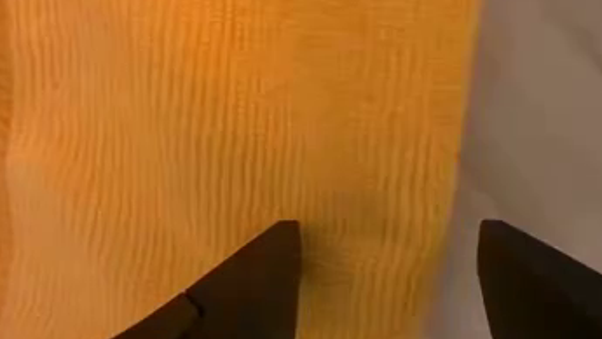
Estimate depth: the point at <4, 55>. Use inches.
5.1 inches

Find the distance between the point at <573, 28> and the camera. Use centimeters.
10.5 centimeters

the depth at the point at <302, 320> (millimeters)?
122 millimeters

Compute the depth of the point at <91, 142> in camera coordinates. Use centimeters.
12.8 centimeters

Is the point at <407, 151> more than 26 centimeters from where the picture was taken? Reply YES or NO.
NO

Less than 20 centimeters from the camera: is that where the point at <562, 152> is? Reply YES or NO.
YES

